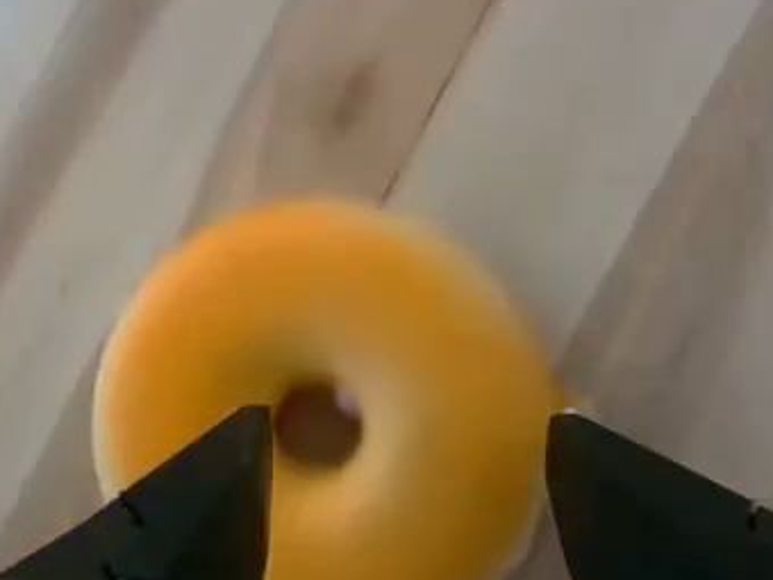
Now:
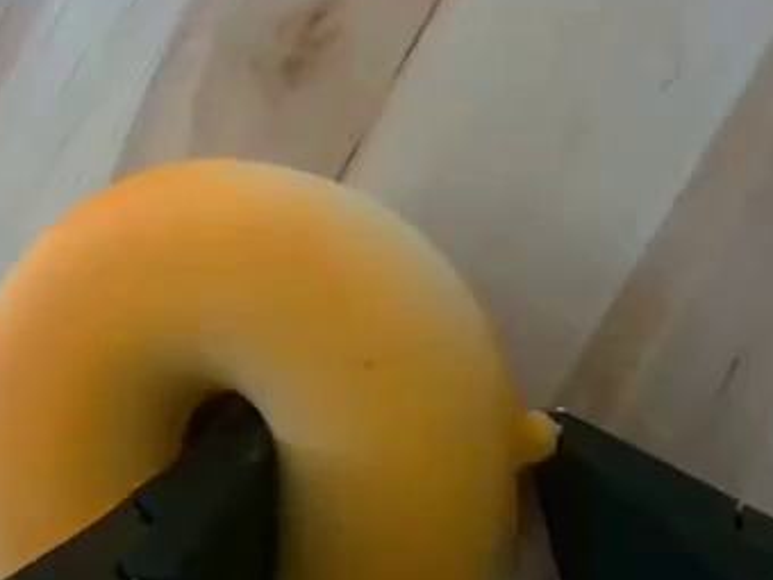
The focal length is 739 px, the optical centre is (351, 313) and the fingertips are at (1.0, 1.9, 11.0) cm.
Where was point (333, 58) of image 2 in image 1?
[373, 110]
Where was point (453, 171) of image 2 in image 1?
[471, 195]
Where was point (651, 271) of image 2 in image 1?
[620, 273]
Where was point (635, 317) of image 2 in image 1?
[610, 307]
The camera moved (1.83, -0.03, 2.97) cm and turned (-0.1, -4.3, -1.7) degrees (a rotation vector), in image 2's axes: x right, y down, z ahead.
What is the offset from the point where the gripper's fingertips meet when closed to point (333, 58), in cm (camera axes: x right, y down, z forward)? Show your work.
In image 1: (373, 110)
Lens distortion: small
Without the rotation = (373, 110) rotated by (0.1, 4.3, 1.7) degrees = (435, 109)
Shift in x = 435 - 333 = 102 px
Pixels from centre = 435 - 351 = 84 px
Depth = (focal length · move right - pixels from centre · move ahead) / shift = (739 · 1.83 - 84 · 2.97) / 102 = (1352.37 - 249.48) / 102 = 1102.89 / 102 = 10.8 cm
Right of the camera = (x - centre x) · depth / focal length = (333 - 351) · 10.8 / 739 = -0.3 cm
Down from the camera = (y - centre y) · depth / focal length = (58 - 313) · 10.8 / 739 = -3.7 cm
From the fingertips = (right, down, depth) - fingertips = (-0.3, -3.7, 10.8) - (1.0, 1.9, 11.0) = (-1.3, -5.6, -0.2) cm
Between the fingers? no
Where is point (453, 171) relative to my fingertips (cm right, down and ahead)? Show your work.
In image 1: (471, 195)
Lens distortion: small
Without the rotation = (471, 195) rotated by (0.1, 4.3, 1.7) degrees = (532, 196)
Shift in x = 532 - 453 = 79 px
Pixels from centre = 532 - 351 = 181 px
Depth = (focal length · move right - pixels from centre · move ahead) / shift = (739 · 1.83 - 181 · 2.97) / 79 = (1352.37 - 537.57) / 79 = 814.8 / 79 = 10.3 cm
Right of the camera = (x - centre x) · depth / focal length = (453 - 351) · 10.3 / 739 = 1.4 cm
Down from the camera = (y - centre y) · depth / focal length = (171 - 313) · 10.3 / 739 = -2.0 cm
From the fingertips = (right, down, depth) - fingertips = (1.4, -2.0, 10.3) - (1.0, 1.9, 11.0) = (0.4, -3.9, -0.7) cm
Between the fingers? no
